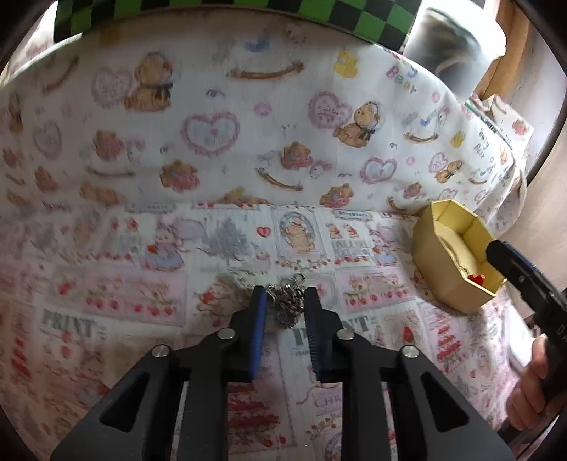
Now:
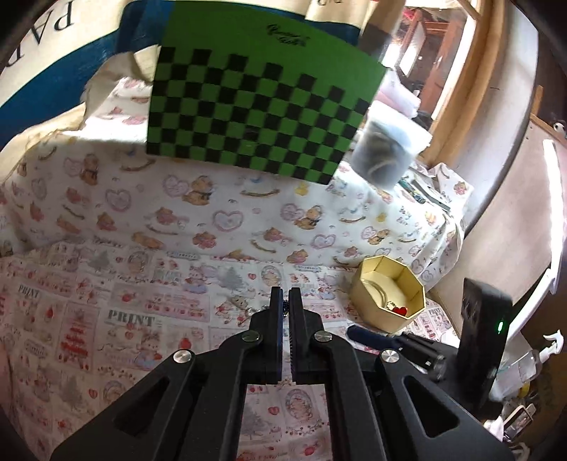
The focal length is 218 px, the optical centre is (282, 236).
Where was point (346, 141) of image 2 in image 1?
out of view
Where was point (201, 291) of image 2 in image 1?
[172, 266]
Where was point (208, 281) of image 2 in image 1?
[186, 247]
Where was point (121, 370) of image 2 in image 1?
[65, 404]
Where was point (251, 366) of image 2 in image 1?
on the gripper
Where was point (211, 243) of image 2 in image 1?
[191, 180]
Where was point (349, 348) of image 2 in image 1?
on the gripper
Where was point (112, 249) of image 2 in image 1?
[61, 217]
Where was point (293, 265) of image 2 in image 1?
[330, 211]
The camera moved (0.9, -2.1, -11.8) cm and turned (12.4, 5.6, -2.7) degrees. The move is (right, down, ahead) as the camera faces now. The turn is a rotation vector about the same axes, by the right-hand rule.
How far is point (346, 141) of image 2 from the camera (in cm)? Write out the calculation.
Same point in image 1: out of view, so can't triangulate
Depth ≈ 17.3 cm
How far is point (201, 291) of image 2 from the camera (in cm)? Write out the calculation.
Same point in image 1: (172, 266)
Lens distortion: too large to triangulate
Depth ≈ 23.0 cm
